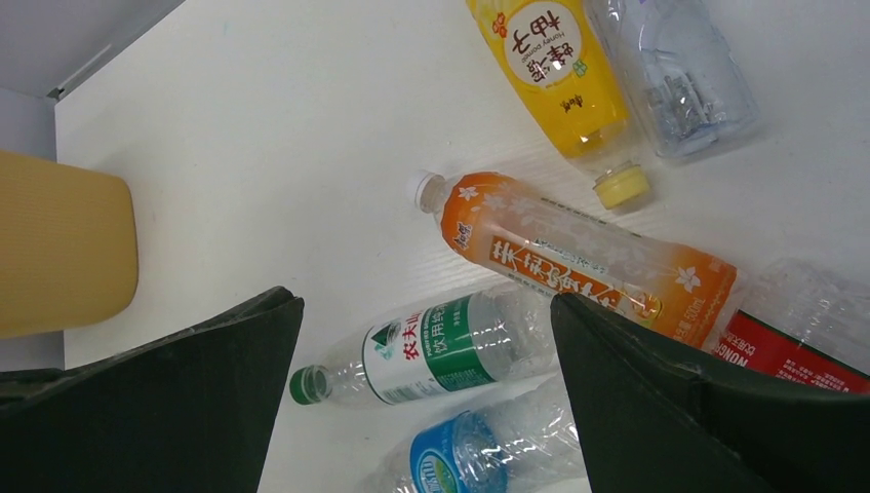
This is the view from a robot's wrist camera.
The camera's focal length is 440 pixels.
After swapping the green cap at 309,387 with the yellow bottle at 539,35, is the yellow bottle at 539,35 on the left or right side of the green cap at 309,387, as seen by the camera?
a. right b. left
b. left
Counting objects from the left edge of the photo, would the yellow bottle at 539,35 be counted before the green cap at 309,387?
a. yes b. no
b. no
